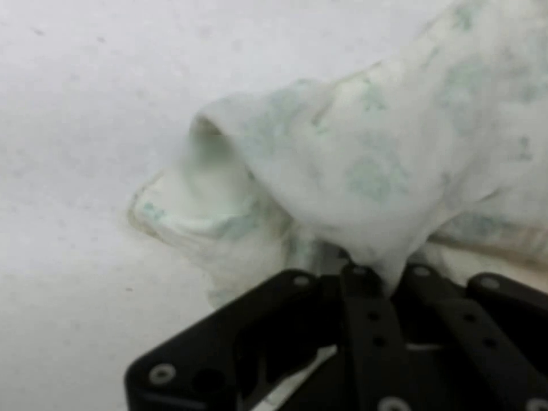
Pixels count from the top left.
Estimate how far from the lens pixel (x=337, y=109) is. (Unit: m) 0.146 m
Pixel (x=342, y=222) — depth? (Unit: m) 0.136 m
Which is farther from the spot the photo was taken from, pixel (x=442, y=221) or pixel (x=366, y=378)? pixel (x=442, y=221)
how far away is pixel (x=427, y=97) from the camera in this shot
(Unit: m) 0.142 m
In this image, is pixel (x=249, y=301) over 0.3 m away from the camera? no
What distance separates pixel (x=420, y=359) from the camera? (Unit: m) 0.091 m
